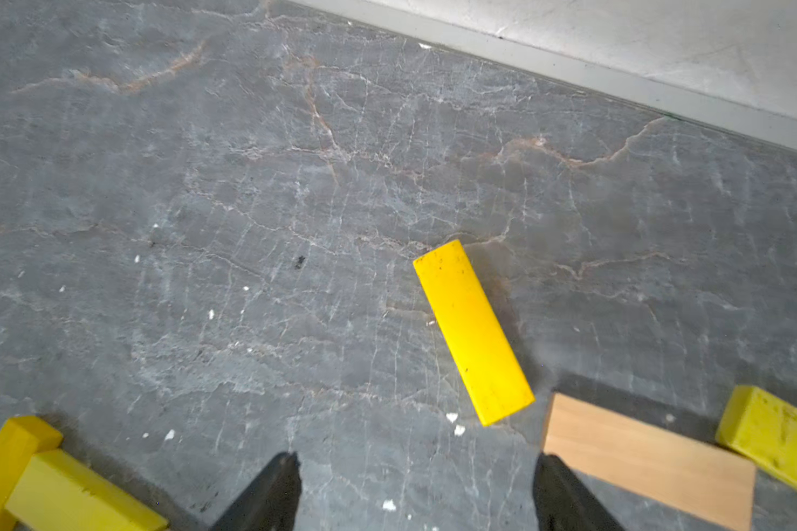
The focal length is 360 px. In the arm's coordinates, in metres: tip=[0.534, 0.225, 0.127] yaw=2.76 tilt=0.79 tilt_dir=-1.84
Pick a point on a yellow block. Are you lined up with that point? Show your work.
Yellow block: pixel (481, 351)
Where the gripper would land if lowered straight down: (446, 431)
Gap right in the image ≈ 0.020 m
Gap up in the image ≈ 0.038 m
Image right, in the arm's axes = (cos(yaw), sin(yaw)) = (cos(2.76), sin(2.76)) = (-0.928, 0.372)
Image up, in the arm's axes = (-sin(yaw), cos(yaw)) = (-0.372, -0.928)
Move = gap right × image right + gap up × image up = 0.020 × (-0.928, 0.372) + 0.038 × (-0.372, -0.928) = (-0.033, -0.028) m
Goal = tip + move = (0.534, 0.225) + (-0.033, -0.028) = (0.501, 0.197) m
Distance to move = √((-0.033)² + (-0.028)²) = 0.043 m
Lined up (within 0.02 m)? 0.043 ≥ 0.02, so no
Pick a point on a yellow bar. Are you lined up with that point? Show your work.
Yellow bar: pixel (68, 504)
Where the gripper would land if lowered straight down: (446, 431)
Gap right in the image ≈ -0.208 m
Gap up in the image ≈ -0.037 m
Image right, in the arm's axes = (cos(yaw), sin(yaw)) = (cos(2.76), sin(2.76)) = (-0.928, 0.372)
Image up, in the arm's axes = (-sin(yaw), cos(yaw)) = (-0.372, -0.928)
Move = gap right × image right + gap up × image up = -0.208 × (-0.928, 0.372) + (-0.037) × (-0.372, -0.928) = (0.207, -0.043) m
Goal = tip + move = (0.534, 0.225) + (0.207, -0.043) = (0.741, 0.182) m
Distance to move = √(0.207² + (-0.043)²) = 0.211 m
Lined up (within 0.02 m)? 0.211 ≥ 0.02, so no
